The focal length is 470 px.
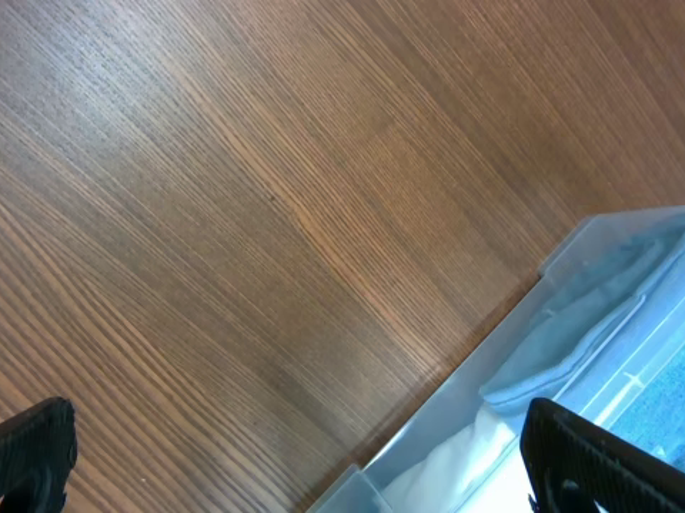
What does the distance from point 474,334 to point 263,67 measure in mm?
245

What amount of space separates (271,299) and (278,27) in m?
0.18

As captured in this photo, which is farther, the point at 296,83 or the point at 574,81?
the point at 574,81

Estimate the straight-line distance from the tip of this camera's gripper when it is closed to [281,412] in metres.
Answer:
0.24

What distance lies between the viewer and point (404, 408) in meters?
0.35

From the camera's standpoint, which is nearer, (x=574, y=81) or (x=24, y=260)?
(x=24, y=260)

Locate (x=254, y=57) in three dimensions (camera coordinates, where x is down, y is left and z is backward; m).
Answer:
(-0.127, 0.056, -0.291)

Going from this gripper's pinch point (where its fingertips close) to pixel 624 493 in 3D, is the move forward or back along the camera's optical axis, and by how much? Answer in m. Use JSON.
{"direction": "back", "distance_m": 0.025}

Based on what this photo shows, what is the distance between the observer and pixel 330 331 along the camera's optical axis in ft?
1.07

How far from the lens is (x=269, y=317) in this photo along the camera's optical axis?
31.2 cm

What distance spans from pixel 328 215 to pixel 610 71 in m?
0.25

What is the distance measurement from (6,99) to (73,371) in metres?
0.17

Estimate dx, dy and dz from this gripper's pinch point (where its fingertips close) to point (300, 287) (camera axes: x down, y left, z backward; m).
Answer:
(-0.013, 0.020, -0.222)

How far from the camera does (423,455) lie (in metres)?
0.35

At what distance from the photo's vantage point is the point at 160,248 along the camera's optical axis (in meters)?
0.29

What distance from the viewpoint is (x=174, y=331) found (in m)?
0.29

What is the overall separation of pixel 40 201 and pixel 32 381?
0.11m

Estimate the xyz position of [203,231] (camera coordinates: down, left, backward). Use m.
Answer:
(-0.016, 0.090, -0.293)

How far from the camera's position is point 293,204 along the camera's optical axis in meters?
0.31

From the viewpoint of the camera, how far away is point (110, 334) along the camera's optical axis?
0.924ft

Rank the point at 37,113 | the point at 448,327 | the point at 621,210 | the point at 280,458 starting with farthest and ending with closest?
the point at 621,210, the point at 448,327, the point at 280,458, the point at 37,113

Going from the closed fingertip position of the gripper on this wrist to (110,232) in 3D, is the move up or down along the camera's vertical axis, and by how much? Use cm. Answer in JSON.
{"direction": "up", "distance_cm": 4.9}

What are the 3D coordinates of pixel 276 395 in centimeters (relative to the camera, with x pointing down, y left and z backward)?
(9.7, 4.7, -31.9)

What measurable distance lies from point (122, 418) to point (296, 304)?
0.14 m

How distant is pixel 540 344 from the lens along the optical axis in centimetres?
34.6

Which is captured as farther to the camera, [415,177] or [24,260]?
[415,177]

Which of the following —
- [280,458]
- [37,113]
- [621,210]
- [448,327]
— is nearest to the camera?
[37,113]
